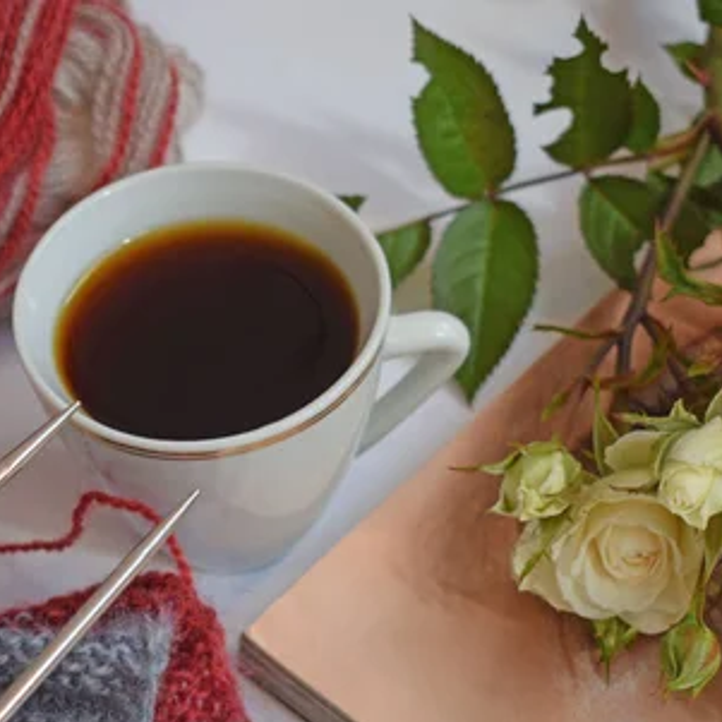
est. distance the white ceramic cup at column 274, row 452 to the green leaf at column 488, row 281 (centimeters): 9.2
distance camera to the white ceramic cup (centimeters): 41.2
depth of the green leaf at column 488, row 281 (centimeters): 47.4
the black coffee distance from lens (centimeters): 45.3
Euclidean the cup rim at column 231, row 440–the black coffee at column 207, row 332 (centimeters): 5.6
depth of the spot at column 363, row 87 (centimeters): 54.5
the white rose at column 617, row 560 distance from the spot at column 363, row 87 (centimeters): 19.8
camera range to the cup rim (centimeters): 40.5
